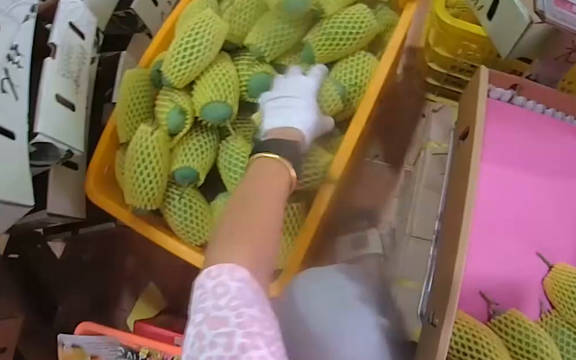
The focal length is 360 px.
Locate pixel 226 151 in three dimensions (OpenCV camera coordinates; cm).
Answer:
(-9.5, -4.4, 54.1)

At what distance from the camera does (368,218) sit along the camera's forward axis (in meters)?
0.744

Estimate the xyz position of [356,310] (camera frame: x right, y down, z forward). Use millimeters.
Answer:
(66, 131, 334)

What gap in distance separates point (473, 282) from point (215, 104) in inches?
17.45

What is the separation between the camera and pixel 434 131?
0.604 m

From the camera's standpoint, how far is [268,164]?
1.216 feet

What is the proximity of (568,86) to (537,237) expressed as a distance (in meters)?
0.333

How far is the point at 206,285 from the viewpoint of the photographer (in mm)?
261

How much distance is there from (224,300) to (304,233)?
9.07 inches

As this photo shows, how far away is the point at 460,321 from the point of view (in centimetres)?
37.3

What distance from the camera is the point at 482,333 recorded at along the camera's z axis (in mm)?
352

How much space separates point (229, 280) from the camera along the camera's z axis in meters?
0.264

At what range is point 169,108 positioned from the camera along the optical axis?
0.480 meters

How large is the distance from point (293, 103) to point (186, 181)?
0.192m

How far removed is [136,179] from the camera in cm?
46.1

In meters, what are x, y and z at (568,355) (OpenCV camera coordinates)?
(0.355, 0.232, 0.311)
